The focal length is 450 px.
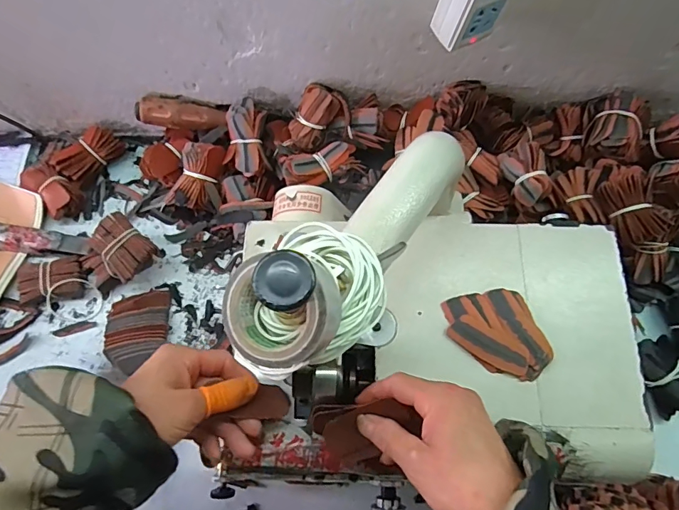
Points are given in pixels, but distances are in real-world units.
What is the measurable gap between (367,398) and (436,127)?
31.0 centimetres

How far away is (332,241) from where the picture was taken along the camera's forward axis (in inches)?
8.65

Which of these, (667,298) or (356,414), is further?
(667,298)

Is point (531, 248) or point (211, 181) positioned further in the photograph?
point (211, 181)

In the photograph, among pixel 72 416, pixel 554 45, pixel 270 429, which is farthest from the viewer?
pixel 554 45

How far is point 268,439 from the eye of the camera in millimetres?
360

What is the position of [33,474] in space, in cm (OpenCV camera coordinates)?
(-17.0, 12.2, 24.9)

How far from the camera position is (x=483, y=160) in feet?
1.658

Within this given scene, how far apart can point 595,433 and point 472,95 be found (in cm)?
35.5

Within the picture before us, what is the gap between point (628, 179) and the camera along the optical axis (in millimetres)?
479

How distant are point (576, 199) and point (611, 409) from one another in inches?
9.39

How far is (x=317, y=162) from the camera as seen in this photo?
1.623 ft

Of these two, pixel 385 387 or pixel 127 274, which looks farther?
pixel 127 274

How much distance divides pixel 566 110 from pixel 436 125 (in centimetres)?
16.6

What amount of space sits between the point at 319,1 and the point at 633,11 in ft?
0.981

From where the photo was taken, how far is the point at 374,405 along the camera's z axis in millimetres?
325

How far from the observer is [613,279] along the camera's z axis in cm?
40.1

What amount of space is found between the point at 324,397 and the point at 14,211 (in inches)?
18.00

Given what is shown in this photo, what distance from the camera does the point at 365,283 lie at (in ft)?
0.700

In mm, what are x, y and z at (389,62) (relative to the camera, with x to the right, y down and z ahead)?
(54, -207, 482)

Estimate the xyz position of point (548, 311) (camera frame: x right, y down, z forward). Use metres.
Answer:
(0.181, 0.049, 0.389)

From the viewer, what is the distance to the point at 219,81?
0.505m

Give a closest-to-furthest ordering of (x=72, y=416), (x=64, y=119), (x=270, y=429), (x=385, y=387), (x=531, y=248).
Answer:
(x=72, y=416), (x=385, y=387), (x=270, y=429), (x=531, y=248), (x=64, y=119)
